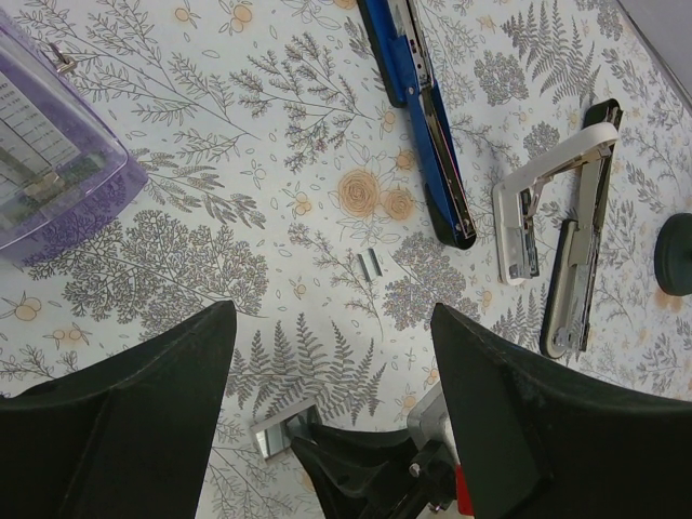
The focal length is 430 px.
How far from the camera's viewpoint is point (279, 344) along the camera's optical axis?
334 mm

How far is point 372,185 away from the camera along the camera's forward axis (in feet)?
1.182

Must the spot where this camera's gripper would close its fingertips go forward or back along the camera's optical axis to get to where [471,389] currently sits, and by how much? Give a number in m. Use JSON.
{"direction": "back", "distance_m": 0.042}

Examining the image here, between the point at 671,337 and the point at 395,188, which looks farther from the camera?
the point at 671,337

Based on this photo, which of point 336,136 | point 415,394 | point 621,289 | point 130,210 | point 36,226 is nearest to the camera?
point 36,226

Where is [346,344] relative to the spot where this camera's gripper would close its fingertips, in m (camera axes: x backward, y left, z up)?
(-0.211, -0.009, -0.051)

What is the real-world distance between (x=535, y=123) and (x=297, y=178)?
0.276m

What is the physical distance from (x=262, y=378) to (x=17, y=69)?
25.1 centimetres

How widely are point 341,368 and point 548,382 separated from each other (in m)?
0.291

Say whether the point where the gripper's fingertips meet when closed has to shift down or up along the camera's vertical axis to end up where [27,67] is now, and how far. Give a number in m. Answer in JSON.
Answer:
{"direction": "up", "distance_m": 0.082}

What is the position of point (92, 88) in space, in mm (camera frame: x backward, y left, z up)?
(-264, 155, 111)

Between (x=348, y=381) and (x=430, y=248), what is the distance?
0.464ft

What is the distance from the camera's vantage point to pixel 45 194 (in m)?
0.189

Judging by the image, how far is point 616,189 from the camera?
513 mm

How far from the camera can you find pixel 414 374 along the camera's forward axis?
396 mm

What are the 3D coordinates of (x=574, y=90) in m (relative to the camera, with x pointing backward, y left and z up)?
(-0.465, -0.263, 0.192)

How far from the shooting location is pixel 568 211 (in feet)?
1.561

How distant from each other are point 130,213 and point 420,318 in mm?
257

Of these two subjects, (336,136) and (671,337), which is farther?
(671,337)

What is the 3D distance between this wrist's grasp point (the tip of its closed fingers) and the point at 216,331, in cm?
4.1

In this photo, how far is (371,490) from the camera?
0.217 m

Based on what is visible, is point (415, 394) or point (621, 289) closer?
point (415, 394)

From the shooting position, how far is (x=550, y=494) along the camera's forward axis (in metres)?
0.070

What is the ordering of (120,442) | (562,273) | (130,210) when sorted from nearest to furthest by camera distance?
1. (120,442)
2. (130,210)
3. (562,273)

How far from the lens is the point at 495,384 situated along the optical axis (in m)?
0.092

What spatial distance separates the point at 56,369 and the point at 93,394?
246 mm

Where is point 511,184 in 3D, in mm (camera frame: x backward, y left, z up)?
(-398, -165, 75)
